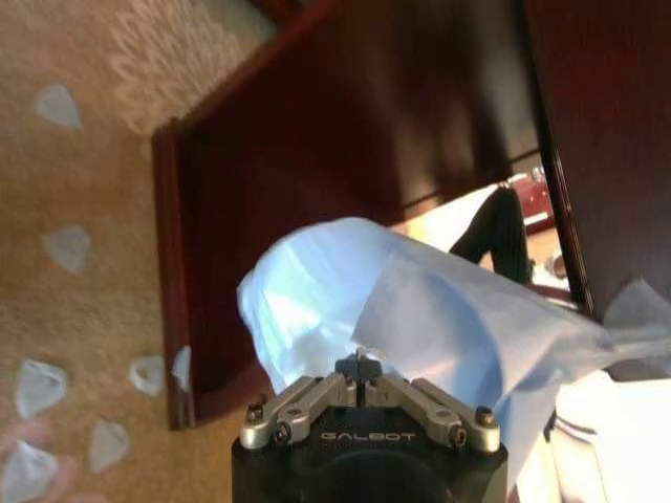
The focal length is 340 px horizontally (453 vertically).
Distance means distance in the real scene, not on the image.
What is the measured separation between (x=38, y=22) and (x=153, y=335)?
17.07 inches

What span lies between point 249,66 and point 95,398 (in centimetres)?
46.5

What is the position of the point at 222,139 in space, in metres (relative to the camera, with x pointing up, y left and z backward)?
(0.174, 0.237, -0.682)

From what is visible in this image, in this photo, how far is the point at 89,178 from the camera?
58.5 cm

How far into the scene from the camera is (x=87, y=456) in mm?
506

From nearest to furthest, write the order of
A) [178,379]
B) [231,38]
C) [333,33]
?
[333,33]
[178,379]
[231,38]

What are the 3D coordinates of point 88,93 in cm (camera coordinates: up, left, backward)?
(21.8, 45.3, -60.6)

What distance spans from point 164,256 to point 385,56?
481 millimetres

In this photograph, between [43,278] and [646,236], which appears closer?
[646,236]

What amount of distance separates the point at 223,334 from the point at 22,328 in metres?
0.281

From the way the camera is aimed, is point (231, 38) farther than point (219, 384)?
Yes

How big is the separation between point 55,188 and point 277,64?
0.386 meters

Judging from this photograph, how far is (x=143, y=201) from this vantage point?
65.3 centimetres

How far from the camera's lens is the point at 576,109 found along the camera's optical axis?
13.62 inches

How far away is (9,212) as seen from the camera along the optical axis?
0.492 metres

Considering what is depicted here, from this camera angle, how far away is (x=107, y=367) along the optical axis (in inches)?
21.69

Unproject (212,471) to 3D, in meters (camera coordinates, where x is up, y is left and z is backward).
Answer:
(-0.317, 0.252, -0.665)

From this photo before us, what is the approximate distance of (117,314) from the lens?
58.2cm

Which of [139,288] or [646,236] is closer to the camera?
[646,236]

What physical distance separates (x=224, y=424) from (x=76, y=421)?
0.265m

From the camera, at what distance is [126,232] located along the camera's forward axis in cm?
61.9

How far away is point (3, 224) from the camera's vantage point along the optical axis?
0.484m

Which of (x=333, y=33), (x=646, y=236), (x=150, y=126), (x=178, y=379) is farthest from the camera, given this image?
(x=150, y=126)
